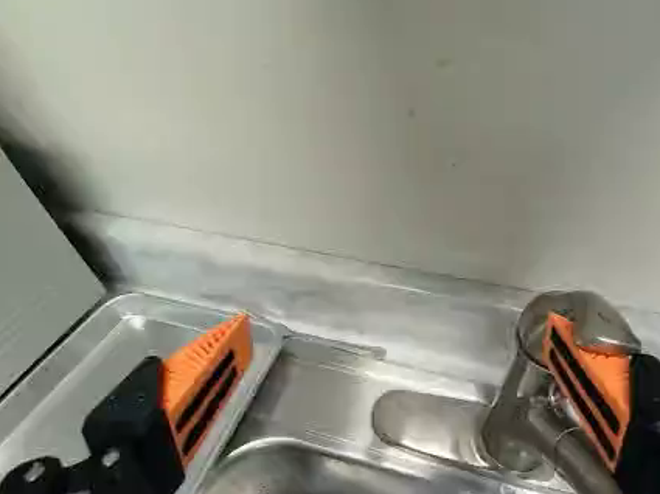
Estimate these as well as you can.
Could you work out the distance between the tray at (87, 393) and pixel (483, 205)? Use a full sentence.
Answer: The 3D distance between the tray at (87, 393) and pixel (483, 205) comes to 45.2 cm.
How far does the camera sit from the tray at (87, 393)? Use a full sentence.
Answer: The tray at (87, 393) sits 44.1 cm from the camera.
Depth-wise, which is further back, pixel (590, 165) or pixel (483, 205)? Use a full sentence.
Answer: Out of pixel (590, 165) and pixel (483, 205), the one further from the camera is pixel (483, 205).
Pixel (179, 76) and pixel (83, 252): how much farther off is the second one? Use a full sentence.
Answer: The front-to-back separation from pixel (179, 76) back to pixel (83, 252) is 19.8 cm.
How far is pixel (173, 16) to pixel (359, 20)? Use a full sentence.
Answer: In the real scene, pixel (173, 16) and pixel (359, 20) are separated by 14.8 cm, point to point.
